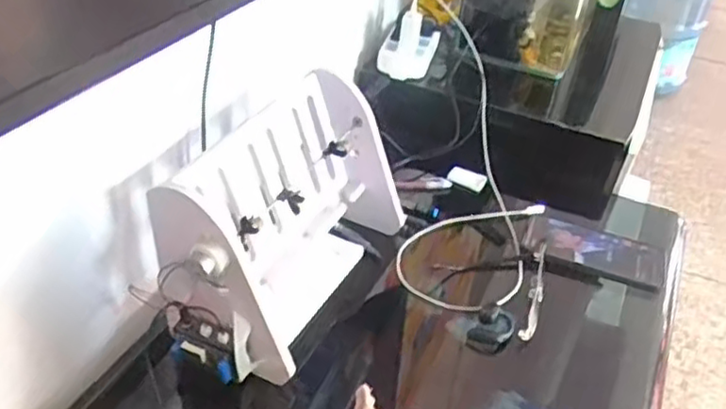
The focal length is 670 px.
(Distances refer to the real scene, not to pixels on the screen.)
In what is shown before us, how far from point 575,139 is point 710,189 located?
2.642ft

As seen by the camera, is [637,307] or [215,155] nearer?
[215,155]

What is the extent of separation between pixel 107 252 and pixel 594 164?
65.9 centimetres

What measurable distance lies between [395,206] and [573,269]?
0.710 ft

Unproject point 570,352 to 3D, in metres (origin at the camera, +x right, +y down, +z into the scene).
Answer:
(0.250, 0.179, 0.811)

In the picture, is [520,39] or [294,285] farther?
[520,39]

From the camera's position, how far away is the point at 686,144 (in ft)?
5.582

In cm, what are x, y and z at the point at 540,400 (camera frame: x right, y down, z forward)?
(22.3, 24.7, 84.6)

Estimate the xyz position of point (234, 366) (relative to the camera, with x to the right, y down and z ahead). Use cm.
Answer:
(-11.5, 14.5, 60.5)

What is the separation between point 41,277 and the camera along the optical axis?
0.549 meters

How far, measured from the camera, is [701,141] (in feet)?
5.660

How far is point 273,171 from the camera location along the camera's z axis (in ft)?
2.230

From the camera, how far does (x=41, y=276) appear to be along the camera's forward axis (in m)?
0.548

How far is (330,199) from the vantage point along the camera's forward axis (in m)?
0.750

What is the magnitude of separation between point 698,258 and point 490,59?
67.2 centimetres

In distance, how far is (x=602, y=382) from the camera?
0.814 metres

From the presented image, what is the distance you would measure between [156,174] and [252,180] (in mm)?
91

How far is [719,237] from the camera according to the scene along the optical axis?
142.6 centimetres

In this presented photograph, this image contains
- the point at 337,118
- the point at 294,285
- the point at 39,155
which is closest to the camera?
the point at 39,155

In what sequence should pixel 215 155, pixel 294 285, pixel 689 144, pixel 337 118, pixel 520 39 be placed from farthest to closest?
pixel 689 144 → pixel 520 39 → pixel 337 118 → pixel 294 285 → pixel 215 155

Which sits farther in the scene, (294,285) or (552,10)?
(552,10)

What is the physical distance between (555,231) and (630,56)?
46.5 cm

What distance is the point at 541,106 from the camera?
3.556ft
